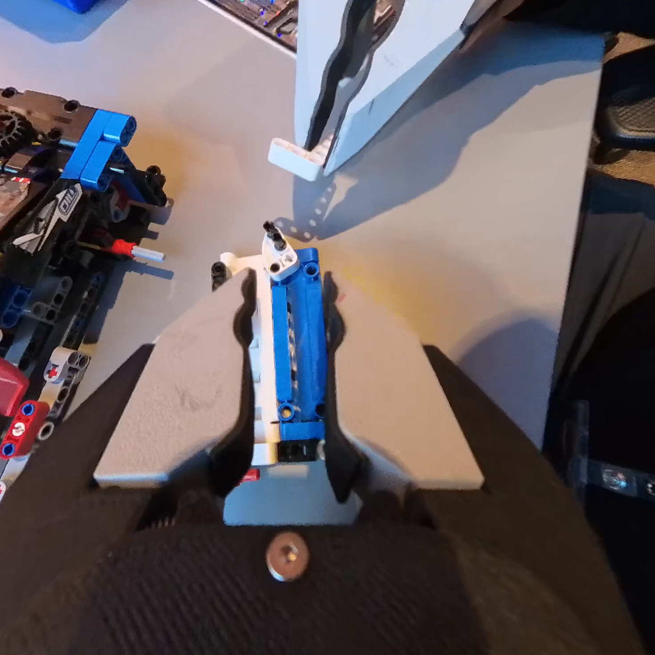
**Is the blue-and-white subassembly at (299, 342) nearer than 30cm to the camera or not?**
Yes.

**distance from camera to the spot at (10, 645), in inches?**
I'd estimate 1.6in.

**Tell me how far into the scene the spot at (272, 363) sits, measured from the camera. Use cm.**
15.3cm.

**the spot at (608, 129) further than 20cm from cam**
Yes.

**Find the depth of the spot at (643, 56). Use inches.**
Approximately 10.0in.

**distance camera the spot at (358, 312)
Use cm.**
Somewhere near 10.8cm.

